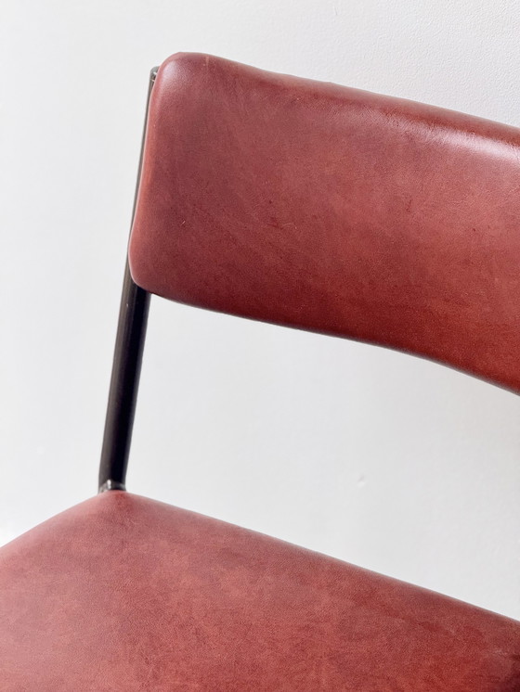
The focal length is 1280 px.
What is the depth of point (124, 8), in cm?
114.2
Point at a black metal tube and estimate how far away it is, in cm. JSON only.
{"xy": [124, 368], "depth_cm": 105.3}
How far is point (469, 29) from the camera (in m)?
1.058
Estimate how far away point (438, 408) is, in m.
1.207
